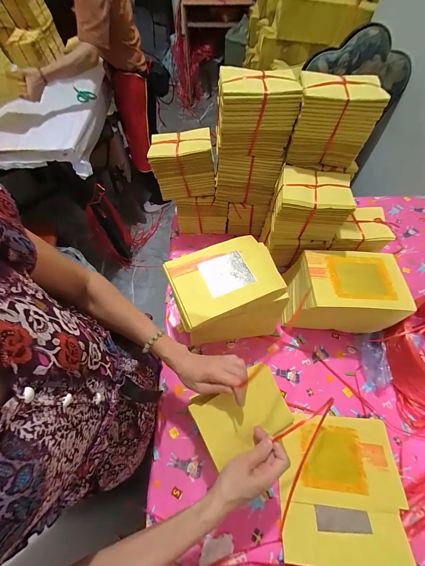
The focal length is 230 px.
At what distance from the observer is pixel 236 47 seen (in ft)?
6.269

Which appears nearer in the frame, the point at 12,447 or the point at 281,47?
the point at 12,447

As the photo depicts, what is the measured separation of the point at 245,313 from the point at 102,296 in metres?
0.301

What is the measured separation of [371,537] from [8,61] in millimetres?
2236

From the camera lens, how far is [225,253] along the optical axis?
54.6 cm

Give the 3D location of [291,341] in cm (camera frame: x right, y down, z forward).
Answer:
(21.9, 16.3, 65.0)

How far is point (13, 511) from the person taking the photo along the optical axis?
0.174 meters

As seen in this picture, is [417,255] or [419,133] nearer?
[417,255]

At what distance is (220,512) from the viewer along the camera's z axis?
1.055 feet

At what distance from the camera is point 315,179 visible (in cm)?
55.3

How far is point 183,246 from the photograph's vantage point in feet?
2.642

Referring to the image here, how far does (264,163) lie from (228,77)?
0.192 metres

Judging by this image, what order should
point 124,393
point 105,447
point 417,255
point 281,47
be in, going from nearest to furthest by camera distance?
point 105,447
point 124,393
point 417,255
point 281,47

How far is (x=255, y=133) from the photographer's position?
1.746ft

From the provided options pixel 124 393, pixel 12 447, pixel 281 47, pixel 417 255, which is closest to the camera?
pixel 12 447

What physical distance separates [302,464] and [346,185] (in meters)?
0.640

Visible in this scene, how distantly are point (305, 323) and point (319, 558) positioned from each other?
0.466 metres

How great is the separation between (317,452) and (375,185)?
5.221 feet

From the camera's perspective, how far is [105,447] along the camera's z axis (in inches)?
12.49

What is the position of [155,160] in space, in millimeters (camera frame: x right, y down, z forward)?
(-146, -315, 602)

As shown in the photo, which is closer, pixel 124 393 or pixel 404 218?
pixel 124 393

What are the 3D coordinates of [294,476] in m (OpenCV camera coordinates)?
(0.176, 0.416, 0.506)

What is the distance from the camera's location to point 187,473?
1.662ft
